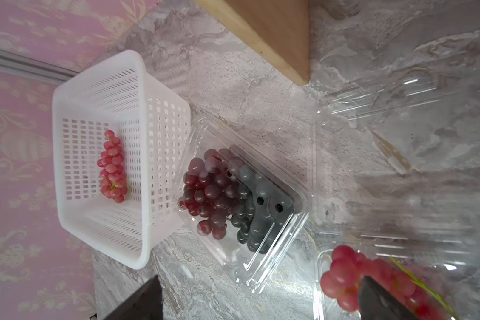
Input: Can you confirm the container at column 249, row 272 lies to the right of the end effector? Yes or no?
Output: No.
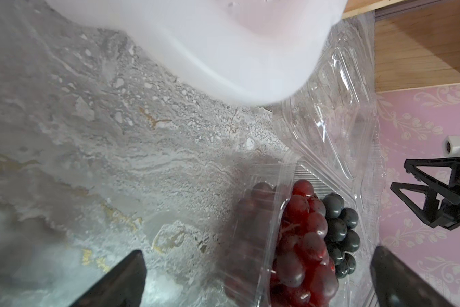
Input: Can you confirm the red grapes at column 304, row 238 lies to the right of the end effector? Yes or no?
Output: Yes.
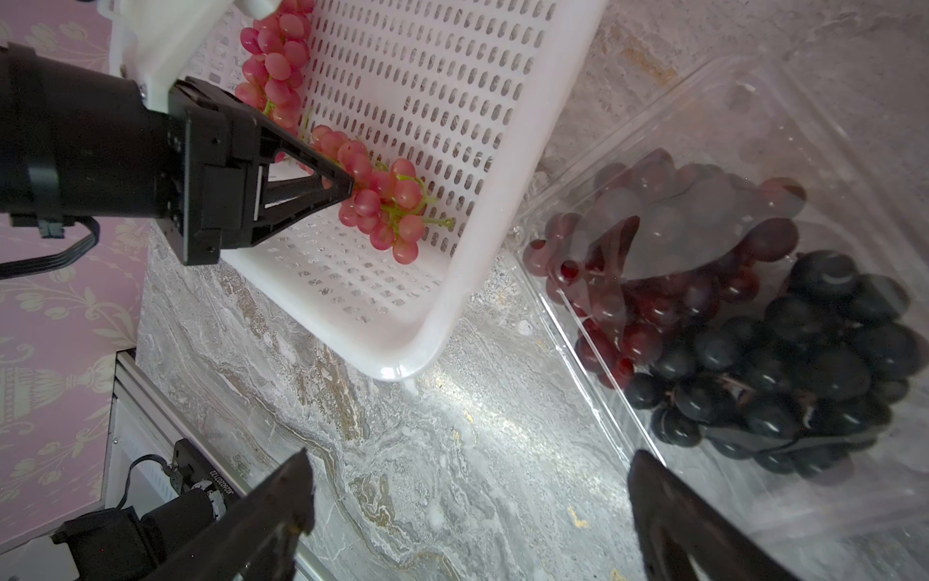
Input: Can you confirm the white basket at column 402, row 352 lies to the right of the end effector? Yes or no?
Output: No.
